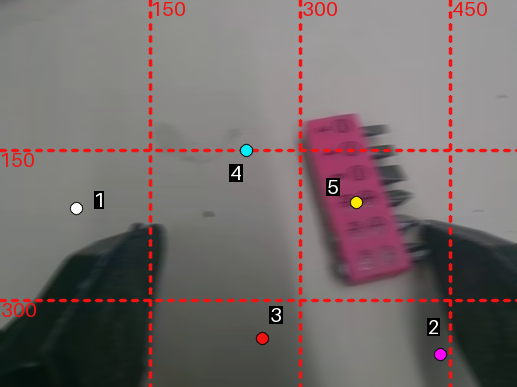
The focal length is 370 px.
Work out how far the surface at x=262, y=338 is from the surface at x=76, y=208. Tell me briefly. Close to 6.6 centimeters.
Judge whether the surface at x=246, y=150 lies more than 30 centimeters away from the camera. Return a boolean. false
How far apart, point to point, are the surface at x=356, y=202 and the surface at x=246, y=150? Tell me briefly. Best guess: 4.0 centimeters.
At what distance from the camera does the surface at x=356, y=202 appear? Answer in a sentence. The depth is 9.8 centimeters.
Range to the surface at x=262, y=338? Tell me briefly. Around 9.5 centimeters.
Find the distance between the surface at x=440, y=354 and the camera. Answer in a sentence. It's about 9.3 centimeters away.
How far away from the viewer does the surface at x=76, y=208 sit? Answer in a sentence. It's roughly 11.3 centimeters from the lens.
